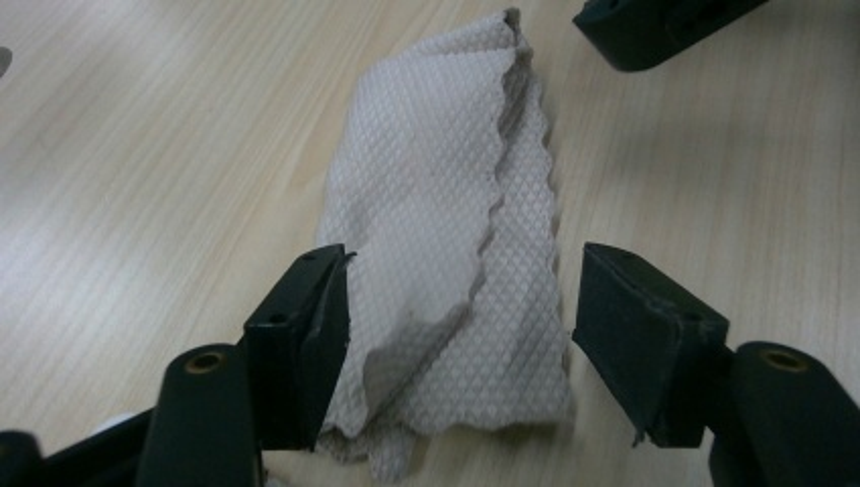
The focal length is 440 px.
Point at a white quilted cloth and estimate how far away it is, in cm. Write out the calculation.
Position in the image: (441, 195)
Edge pixels: (428, 38), (445, 426)
Size in the image = sqrt((445 - 428)^2 + (426 - 38)^2) = 388 px
True size: about 12.6 cm
Distance = focal length * true size / size in the image = 440 * 12.6 / 388 = 14.3 cm
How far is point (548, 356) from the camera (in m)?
0.122
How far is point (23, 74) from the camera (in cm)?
26.1
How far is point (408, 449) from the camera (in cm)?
12.0
